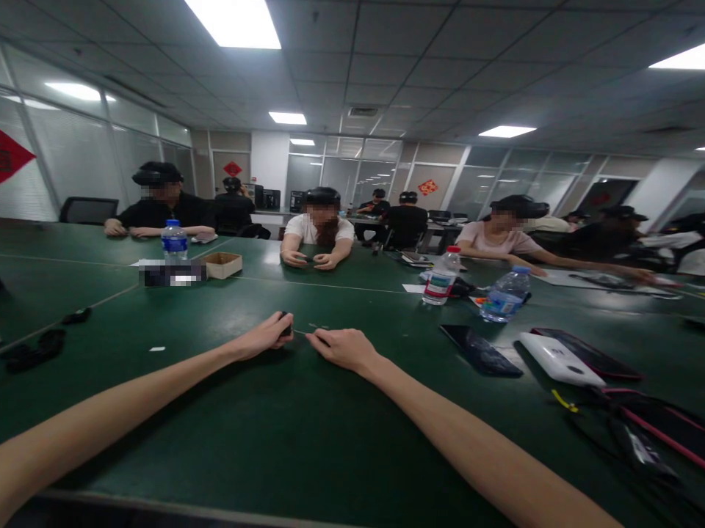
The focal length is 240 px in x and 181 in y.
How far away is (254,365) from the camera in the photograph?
379 millimetres

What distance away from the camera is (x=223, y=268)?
69.7 centimetres

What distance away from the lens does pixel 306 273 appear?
883 millimetres

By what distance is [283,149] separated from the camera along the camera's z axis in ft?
19.142

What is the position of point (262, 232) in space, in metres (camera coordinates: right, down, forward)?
(-1.443, -0.667, 3.538)

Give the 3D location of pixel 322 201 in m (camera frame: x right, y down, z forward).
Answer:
(-0.166, -0.445, 1.237)

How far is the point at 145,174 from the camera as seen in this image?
1.180 m

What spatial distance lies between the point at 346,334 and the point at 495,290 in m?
0.478

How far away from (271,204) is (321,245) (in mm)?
3182

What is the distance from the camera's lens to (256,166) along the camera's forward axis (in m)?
6.237

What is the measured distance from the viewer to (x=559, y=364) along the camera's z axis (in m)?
0.517

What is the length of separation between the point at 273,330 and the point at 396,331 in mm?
292

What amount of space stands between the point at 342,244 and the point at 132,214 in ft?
4.703

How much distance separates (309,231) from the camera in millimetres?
1348

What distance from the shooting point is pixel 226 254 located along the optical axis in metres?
0.811

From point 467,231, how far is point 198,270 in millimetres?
1608

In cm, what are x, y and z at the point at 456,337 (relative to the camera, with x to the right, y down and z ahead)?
(22.6, 22.1, 58.5)

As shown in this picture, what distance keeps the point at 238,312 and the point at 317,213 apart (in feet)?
3.019
